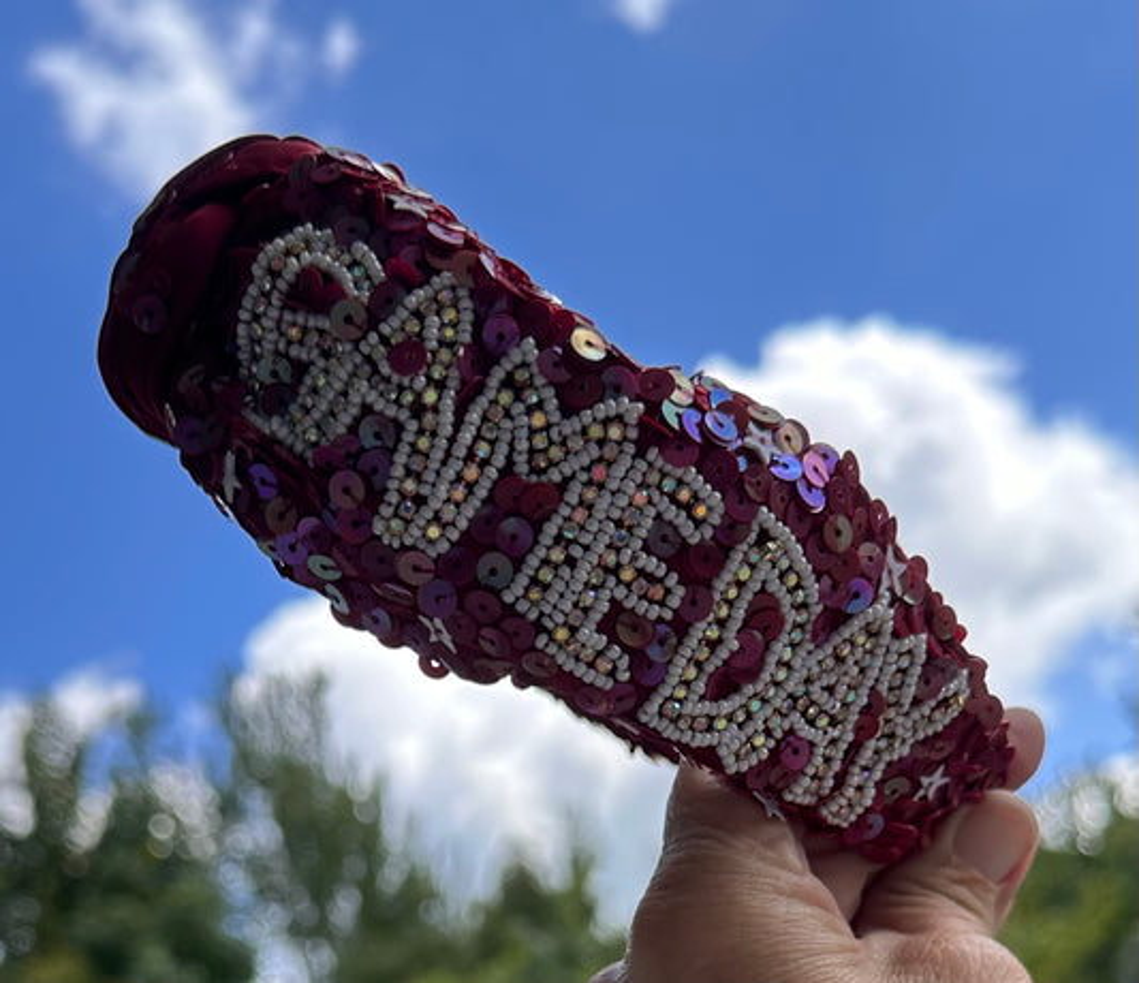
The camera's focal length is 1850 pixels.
distance from camera to the knotted headband @ (541, 496)? No need to be exact.
27 cm
How long is it, the knotted headband @ (541, 496)? No need to be exact.
16 cm
